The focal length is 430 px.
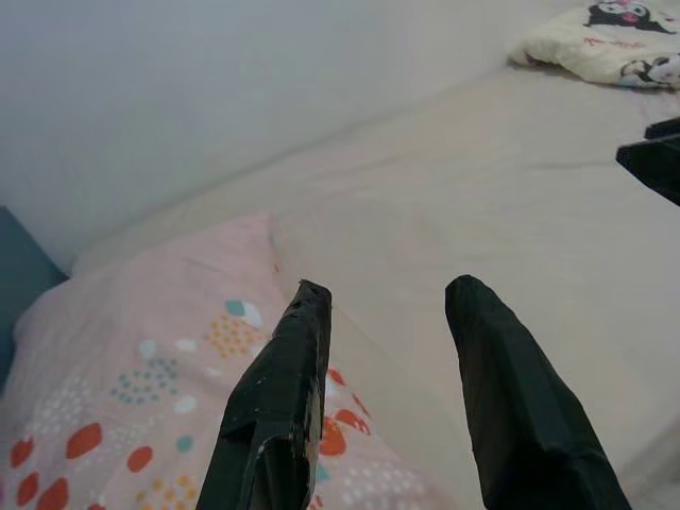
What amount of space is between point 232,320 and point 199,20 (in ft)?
2.111

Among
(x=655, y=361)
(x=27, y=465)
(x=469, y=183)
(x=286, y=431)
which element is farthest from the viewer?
(x=469, y=183)

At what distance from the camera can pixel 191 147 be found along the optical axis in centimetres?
92.3

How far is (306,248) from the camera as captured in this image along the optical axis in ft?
2.508

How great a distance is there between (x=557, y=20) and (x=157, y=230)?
117.0 cm

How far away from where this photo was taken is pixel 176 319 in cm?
47.5

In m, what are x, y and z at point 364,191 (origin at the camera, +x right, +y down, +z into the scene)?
(0.044, -0.122, 0.861)

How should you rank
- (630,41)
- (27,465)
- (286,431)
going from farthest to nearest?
(630,41), (27,465), (286,431)

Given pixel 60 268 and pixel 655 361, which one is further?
pixel 60 268

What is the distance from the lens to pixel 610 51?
101.9cm

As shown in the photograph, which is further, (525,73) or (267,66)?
(525,73)

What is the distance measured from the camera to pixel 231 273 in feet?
1.790

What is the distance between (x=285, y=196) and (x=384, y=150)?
25.3cm

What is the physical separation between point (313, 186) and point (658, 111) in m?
0.733

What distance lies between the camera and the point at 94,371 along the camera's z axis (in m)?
0.428

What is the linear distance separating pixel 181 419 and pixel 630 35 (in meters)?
1.327

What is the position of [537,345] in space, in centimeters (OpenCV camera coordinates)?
(3.4, 1.6, 7.6)

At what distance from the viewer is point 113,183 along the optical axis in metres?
0.882

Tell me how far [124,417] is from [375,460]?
221 millimetres

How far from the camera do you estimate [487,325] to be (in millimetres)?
83

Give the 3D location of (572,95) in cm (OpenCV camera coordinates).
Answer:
(54.4, -37.5, 102.4)

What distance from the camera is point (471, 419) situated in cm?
8.6

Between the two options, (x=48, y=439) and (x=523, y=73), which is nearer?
(x=48, y=439)
